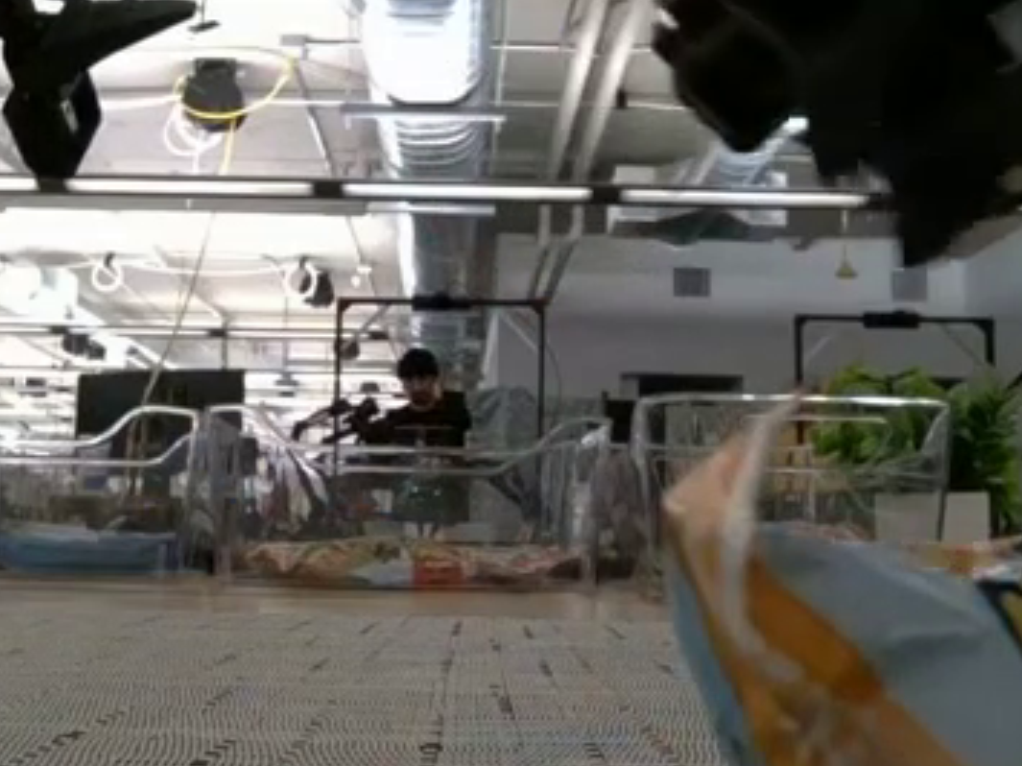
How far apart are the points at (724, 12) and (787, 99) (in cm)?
4.2
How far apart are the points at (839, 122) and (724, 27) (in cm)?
9.7
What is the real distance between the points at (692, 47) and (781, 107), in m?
0.044
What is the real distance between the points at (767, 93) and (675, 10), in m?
0.046
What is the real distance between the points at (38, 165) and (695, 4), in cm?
32.8
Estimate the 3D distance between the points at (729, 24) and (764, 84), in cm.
2.8
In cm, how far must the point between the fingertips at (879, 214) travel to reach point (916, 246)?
1.8
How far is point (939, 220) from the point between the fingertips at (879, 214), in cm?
2.1
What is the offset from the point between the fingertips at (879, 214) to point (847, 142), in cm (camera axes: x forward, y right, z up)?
-1.2, -1.4, 1.6
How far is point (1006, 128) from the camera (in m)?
0.268
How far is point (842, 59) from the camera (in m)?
0.248
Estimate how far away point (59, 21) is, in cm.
44.2
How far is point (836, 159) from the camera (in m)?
0.243
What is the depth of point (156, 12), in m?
0.432
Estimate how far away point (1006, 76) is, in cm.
27.8
